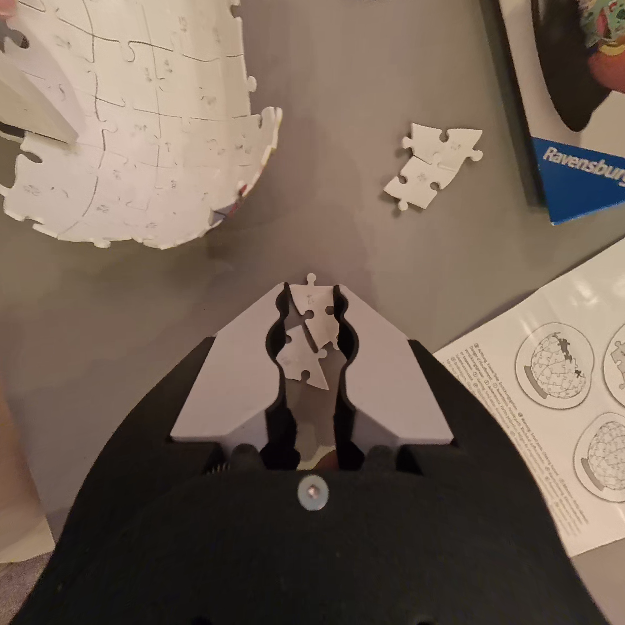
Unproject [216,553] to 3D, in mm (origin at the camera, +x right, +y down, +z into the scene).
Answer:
(-15, 39, 42)

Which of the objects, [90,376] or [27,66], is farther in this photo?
[90,376]

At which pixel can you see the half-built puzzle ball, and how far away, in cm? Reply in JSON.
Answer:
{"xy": [135, 128], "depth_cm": 13.5}

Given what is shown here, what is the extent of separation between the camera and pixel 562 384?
15.6 centimetres

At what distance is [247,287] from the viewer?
0.507 ft

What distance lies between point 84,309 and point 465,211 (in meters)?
0.231

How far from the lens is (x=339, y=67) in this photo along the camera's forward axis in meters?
0.149

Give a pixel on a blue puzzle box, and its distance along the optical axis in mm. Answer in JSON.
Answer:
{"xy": [581, 182], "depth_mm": 125}

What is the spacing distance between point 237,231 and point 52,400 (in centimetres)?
14.8

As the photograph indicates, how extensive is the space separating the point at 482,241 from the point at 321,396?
0.434 ft

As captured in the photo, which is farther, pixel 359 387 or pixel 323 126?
pixel 323 126

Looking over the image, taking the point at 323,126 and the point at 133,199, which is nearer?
the point at 133,199

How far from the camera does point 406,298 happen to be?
0.510 feet

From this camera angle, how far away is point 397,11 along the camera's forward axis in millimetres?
148

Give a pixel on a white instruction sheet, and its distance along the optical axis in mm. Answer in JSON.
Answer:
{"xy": [541, 389], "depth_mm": 155}

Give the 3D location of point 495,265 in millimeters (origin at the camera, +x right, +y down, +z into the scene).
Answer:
(108, -28, 155)

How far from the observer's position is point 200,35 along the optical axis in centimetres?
12.8

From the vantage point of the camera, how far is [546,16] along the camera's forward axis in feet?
0.395

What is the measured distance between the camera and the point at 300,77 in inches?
5.87

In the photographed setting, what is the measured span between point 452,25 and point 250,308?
0.196m
